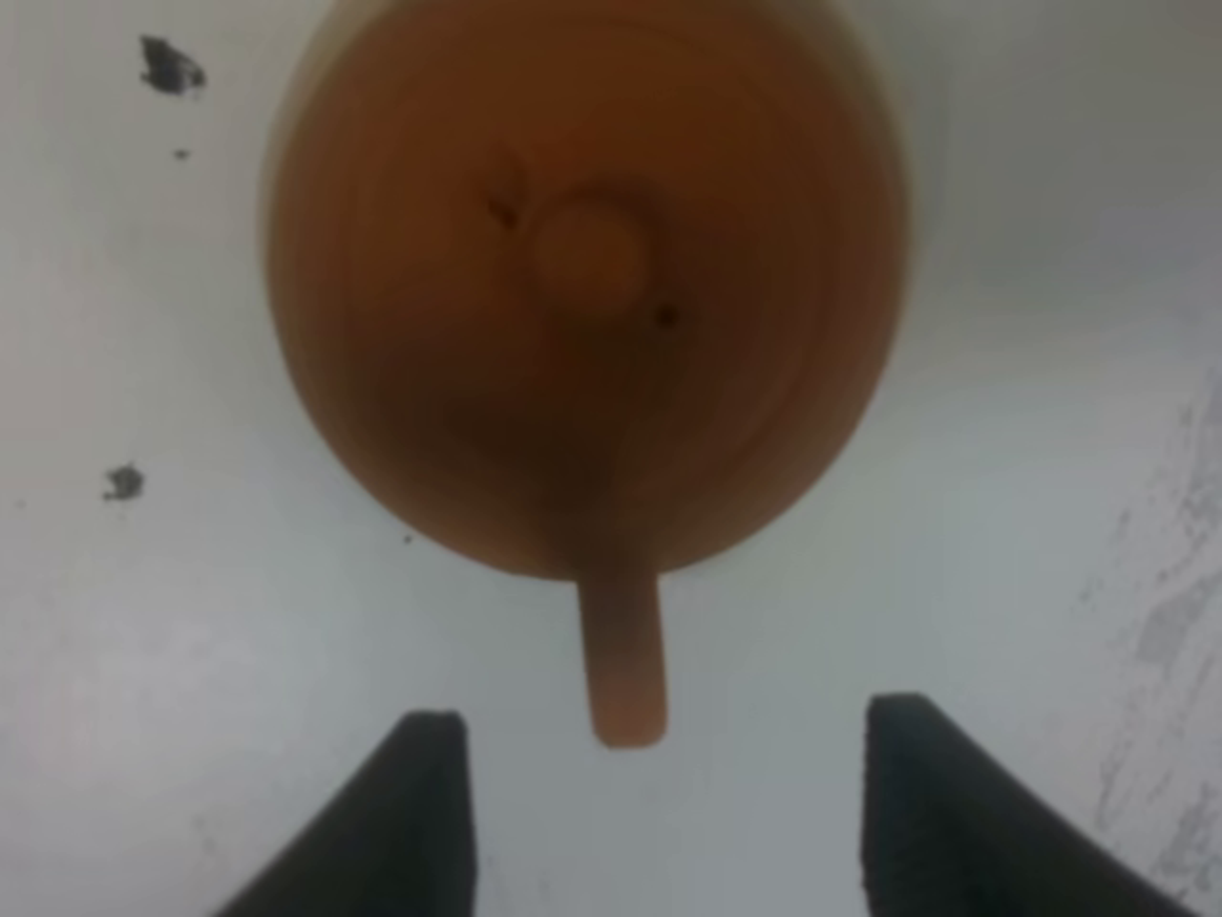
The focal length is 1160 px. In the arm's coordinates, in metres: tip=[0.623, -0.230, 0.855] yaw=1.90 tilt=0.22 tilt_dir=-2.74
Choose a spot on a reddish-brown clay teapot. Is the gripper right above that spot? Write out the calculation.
Reddish-brown clay teapot: at (587, 348)
Going straight down, the gripper lands at: (618, 525)
Gap right in the image ≈ -0.006 m
Gap up in the image ≈ 0.039 m
Image right, in the arm's axes = (cos(yaw), sin(yaw)) = (cos(1.90), sin(1.90)) = (-0.323, 0.946)
Image up, in the arm's axes = (-sin(yaw), cos(yaw)) = (-0.946, -0.323)
Move = gap right × image right + gap up × image up = -0.006 × (-0.323, 0.946) + 0.039 × (-0.946, -0.323) = (-0.035, -0.018) m
Goal = tip + move = (0.623, -0.230) + (-0.035, -0.018) = (0.588, -0.248) m
Distance to move = √((-0.035)² + (-0.018)²) = 0.039 m
Lined up (within 0.02 m)? 0.039 ≥ 0.02, so no
